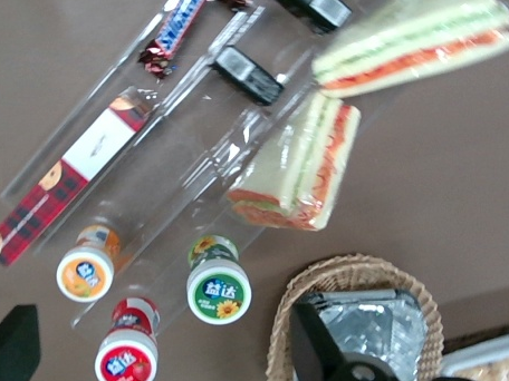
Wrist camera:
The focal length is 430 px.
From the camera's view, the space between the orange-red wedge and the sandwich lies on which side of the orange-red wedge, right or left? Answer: right
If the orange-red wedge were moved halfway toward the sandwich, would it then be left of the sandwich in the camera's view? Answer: yes
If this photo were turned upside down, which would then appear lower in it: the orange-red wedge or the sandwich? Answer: the sandwich
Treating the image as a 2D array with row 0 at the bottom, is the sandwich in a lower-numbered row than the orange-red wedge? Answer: no
